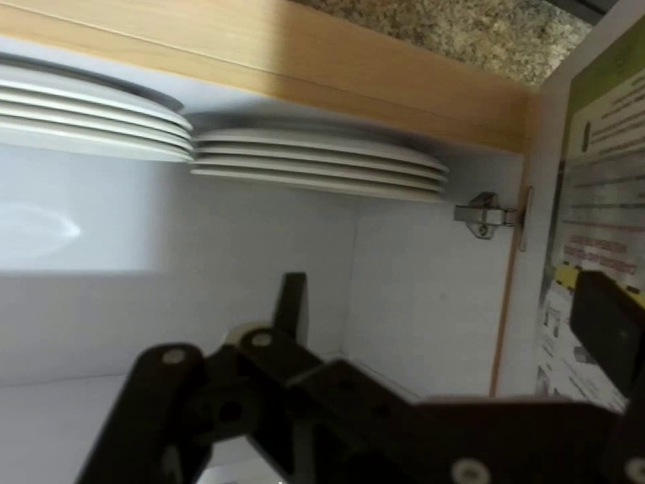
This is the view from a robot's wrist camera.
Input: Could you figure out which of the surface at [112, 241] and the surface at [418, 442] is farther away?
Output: surface at [112, 241]
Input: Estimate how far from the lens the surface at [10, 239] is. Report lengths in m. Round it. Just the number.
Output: 0.48
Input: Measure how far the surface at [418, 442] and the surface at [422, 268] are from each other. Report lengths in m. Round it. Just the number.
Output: 0.52
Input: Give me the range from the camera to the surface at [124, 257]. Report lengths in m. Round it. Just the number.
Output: 0.53
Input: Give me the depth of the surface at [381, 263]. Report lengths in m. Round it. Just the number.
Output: 0.65
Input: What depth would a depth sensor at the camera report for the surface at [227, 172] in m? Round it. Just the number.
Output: 0.41
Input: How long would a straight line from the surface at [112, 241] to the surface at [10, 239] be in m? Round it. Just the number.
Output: 0.09
